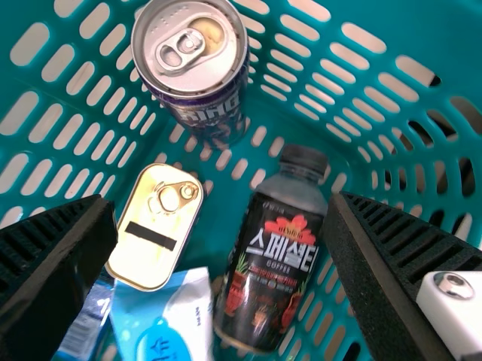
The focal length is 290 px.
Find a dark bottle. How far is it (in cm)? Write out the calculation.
Location: (271, 263)
Edge pixels: (238, 235), (315, 263)
Span in pixels = √((315 - 238)² + (263 - 235)²) = 82 px
Physical span ≈ 6.2 cm
Distance from the camera = focal length · physical span / span in pixels = 290 · 6.2 / 82 = 21.9 cm
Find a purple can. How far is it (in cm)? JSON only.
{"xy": [207, 113], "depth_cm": 15.5}
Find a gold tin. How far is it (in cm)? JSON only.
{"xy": [154, 226], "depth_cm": 23.8}
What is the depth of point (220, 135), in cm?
21.6
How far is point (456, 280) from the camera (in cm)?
6.5
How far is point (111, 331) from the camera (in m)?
0.274
